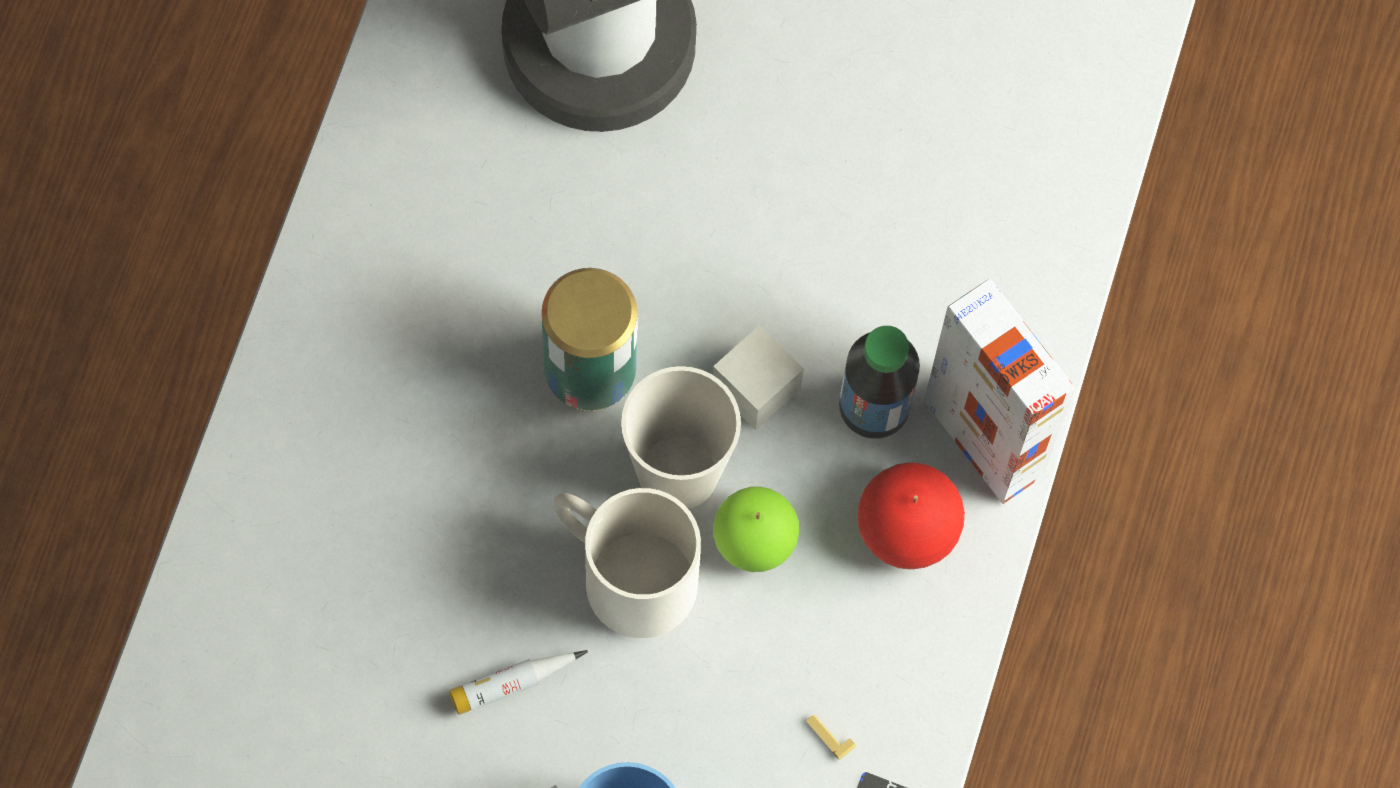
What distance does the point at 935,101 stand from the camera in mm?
2728

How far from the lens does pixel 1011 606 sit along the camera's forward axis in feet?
8.544

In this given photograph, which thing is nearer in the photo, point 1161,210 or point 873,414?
point 873,414

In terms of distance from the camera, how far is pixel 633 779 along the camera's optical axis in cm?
251.3

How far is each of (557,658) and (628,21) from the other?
45.2cm

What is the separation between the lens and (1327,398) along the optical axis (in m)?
3.657

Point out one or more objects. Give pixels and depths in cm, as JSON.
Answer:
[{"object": "marker", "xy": [508, 681], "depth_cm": 255.9}, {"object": "box", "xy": [997, 391], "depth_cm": 247.9}]

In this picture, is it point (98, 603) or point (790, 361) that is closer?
point (790, 361)

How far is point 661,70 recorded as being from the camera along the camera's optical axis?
106.02 inches

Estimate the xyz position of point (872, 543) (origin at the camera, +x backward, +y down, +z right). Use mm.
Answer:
(-2571, 104, 120)

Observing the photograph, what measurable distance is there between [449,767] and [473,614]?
0.363 ft

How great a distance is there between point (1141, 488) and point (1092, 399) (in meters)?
0.102

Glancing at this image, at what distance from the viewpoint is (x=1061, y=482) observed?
3622 millimetres

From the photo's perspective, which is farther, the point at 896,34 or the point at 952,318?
the point at 896,34

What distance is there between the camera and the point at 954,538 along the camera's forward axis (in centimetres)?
257.0

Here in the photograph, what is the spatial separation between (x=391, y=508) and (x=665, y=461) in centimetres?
19.7

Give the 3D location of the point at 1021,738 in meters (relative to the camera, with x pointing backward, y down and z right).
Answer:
(-3.538, 0.330, 0.308)

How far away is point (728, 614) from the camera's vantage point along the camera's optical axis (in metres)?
2.597
